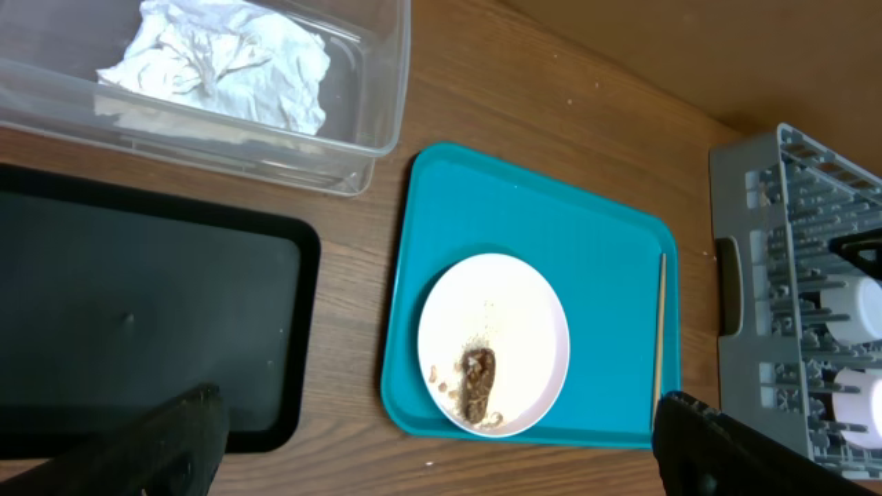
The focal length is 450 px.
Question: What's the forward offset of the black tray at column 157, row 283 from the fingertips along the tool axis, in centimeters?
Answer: Roughly 23.6 cm.

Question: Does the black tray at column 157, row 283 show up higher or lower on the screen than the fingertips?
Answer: Higher.

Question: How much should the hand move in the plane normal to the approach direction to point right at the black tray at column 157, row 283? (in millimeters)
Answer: 228 mm to the left and 109 mm down.

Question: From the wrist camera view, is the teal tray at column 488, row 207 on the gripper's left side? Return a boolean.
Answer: False

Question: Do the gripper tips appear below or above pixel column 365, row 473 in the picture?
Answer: Above.

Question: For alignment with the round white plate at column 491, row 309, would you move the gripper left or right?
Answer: Right.

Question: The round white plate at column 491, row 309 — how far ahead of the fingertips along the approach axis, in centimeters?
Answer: Roughly 33.3 cm.

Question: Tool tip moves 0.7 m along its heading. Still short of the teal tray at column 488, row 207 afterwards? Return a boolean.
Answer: False

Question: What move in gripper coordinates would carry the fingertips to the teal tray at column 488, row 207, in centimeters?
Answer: 5.2 cm to the right, 11.1 cm down and 41.3 cm forward.

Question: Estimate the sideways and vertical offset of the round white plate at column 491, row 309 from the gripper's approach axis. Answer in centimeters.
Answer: 5.2 cm to the right and 19.7 cm down.

